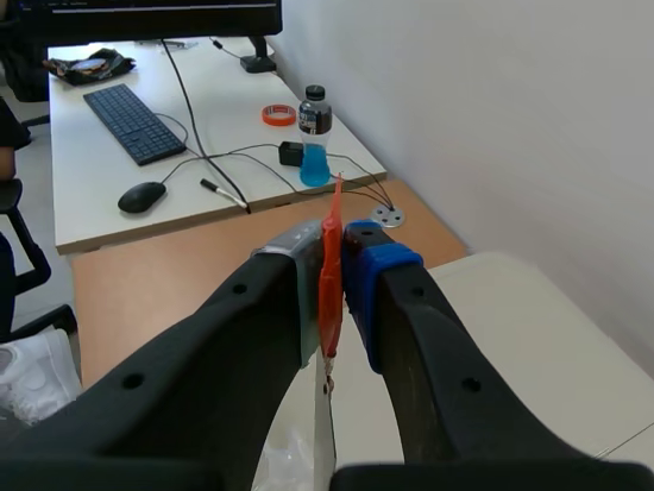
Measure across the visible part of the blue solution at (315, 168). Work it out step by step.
Actual size ~ 9.8 cm
Edge pixels: (315, 144), (315, 187)
Size in the image = 187 - 144 = 43 px
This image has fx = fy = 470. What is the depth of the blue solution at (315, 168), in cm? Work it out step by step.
Distance from the camera = focal length * actual size / size in the image = 470 * 9.8 / 43 = 107.1 cm
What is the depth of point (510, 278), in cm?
59.7
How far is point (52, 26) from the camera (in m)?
1.069
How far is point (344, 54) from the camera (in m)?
1.218
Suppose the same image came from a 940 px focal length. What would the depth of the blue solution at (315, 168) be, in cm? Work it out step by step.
Distance from the camera = focal length * actual size / size in the image = 940 * 9.8 / 43 = 214.2 cm
